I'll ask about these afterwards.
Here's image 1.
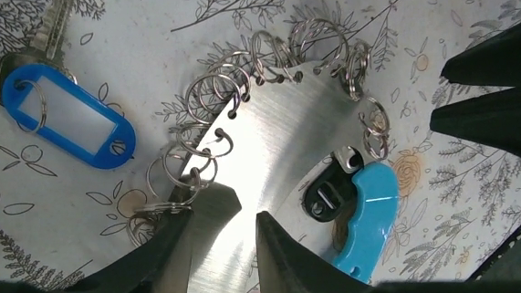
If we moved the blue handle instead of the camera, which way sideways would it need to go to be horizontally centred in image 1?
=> left
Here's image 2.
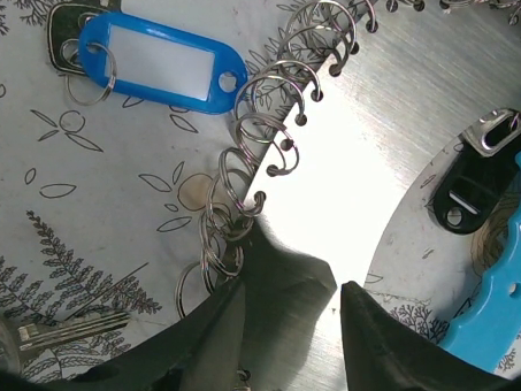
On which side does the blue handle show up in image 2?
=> right
